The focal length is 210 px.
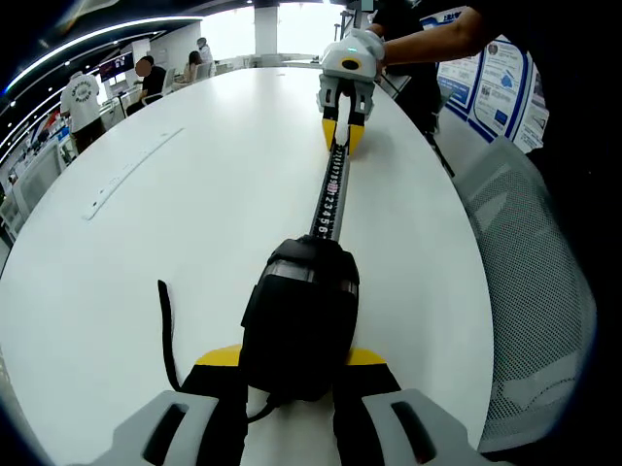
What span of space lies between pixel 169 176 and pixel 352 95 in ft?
1.042

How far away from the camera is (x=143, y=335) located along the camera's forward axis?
132mm

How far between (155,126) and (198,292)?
556 mm

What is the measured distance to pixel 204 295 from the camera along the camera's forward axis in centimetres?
16.1

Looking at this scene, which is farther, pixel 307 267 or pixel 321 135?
pixel 321 135

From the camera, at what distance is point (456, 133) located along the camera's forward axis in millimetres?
1416

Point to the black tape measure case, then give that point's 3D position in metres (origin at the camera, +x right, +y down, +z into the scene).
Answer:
(298, 315), at (0.000, 0.026, 0.077)

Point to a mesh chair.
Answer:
[530, 290]

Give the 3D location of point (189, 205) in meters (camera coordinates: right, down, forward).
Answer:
(-0.135, -0.051, 0.222)

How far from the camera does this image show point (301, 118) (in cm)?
39.1

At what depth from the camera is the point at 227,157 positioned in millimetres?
284

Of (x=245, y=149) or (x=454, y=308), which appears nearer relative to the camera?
(x=454, y=308)

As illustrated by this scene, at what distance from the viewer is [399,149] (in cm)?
34.3

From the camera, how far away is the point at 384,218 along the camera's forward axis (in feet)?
0.738

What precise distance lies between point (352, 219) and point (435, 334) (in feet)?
0.488

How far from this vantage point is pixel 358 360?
84mm

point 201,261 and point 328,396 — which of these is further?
point 201,261

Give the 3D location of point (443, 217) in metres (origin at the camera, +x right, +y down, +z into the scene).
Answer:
(0.202, -0.041, 0.237)

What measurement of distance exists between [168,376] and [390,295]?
0.663ft
